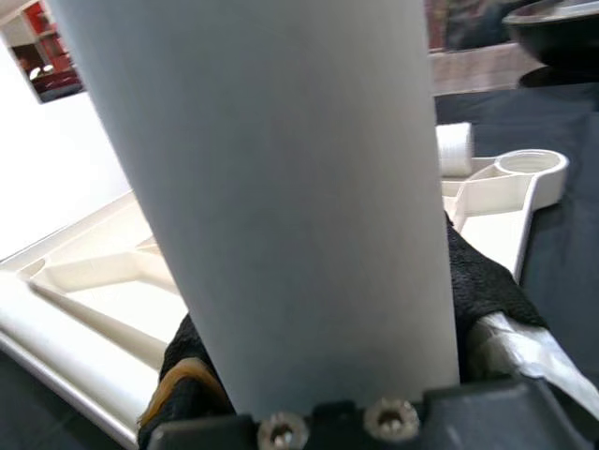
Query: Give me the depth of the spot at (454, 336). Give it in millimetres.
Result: 61 millimetres.
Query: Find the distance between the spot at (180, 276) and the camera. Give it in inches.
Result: 2.4 inches.
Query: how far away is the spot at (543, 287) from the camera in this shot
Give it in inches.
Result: 9.2 inches.
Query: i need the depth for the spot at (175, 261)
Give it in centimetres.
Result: 6.2 centimetres.
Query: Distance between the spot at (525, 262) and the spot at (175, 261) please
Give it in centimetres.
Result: 25.7 centimetres.
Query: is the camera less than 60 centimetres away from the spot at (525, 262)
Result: Yes.
